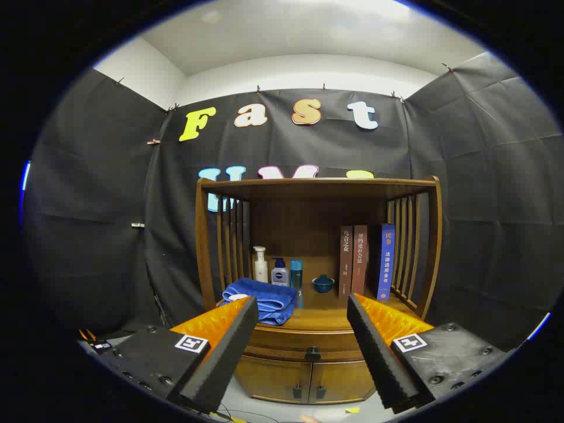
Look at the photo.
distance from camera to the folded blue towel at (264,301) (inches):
17
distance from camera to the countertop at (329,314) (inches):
17
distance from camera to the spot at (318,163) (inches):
45
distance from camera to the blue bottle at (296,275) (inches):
23
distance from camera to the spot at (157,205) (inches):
46
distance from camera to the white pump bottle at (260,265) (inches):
24
